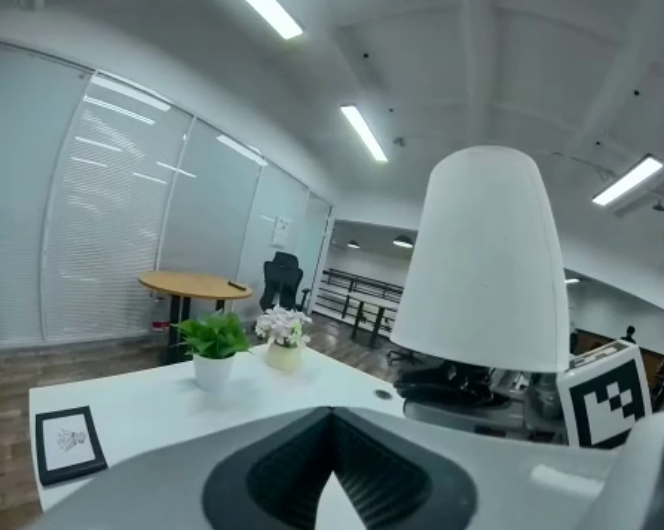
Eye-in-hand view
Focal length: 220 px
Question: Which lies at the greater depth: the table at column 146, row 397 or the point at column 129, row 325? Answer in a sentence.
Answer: The point at column 129, row 325, it's more distant.

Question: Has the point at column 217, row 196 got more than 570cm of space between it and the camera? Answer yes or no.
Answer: No.

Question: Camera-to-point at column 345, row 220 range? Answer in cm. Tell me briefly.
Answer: 429cm, roughly.

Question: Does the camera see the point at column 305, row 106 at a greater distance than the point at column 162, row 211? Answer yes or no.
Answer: Yes.

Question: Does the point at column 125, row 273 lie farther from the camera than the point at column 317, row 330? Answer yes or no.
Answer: No.

